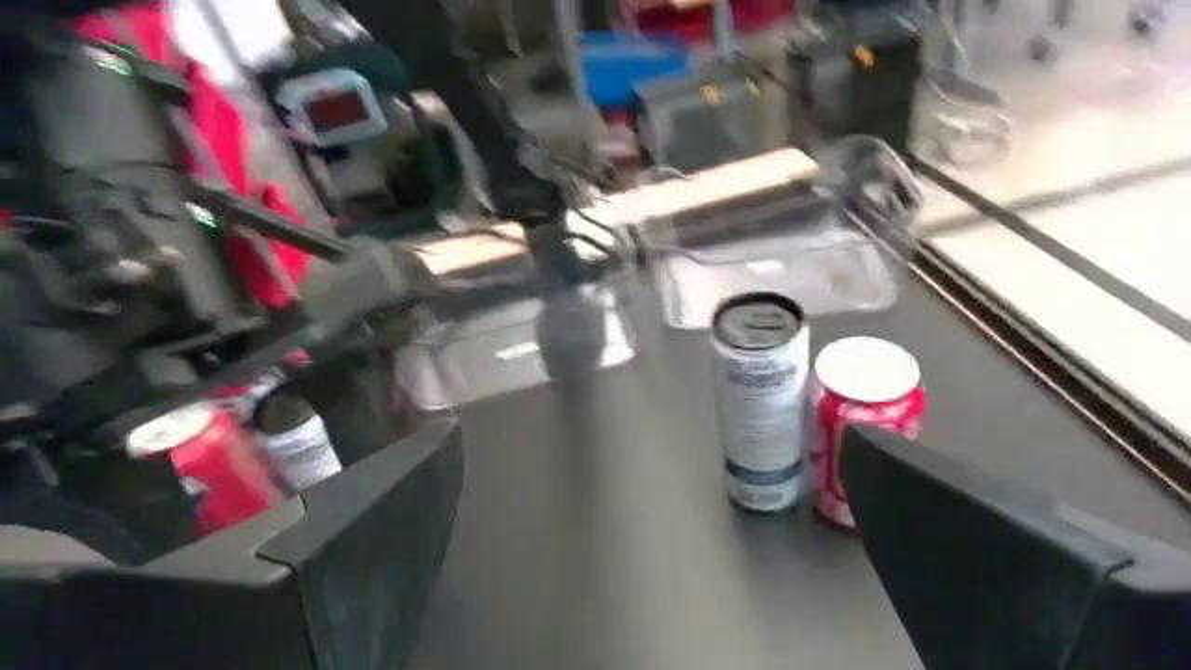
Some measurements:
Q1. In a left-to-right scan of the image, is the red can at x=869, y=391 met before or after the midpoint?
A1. after

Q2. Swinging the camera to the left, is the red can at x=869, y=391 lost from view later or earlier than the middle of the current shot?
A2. earlier

